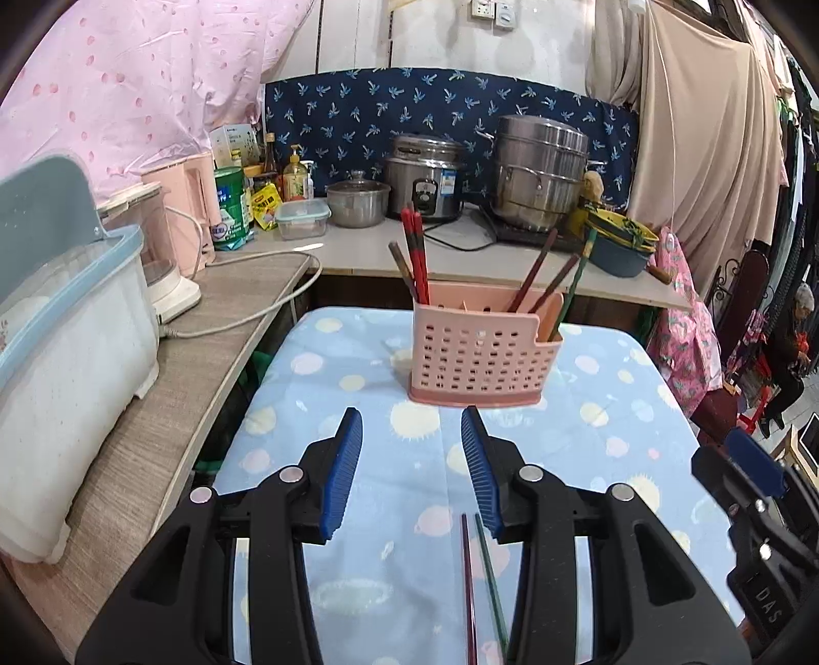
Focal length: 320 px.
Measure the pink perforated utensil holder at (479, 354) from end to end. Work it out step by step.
True size ≈ 15.6 cm
Edges: (483, 406), (490, 286)
Apparent size = √((490 − 483)² + (406 − 286)²) = 120 px
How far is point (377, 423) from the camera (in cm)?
37.1
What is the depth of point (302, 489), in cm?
7.1
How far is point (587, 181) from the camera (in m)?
0.81
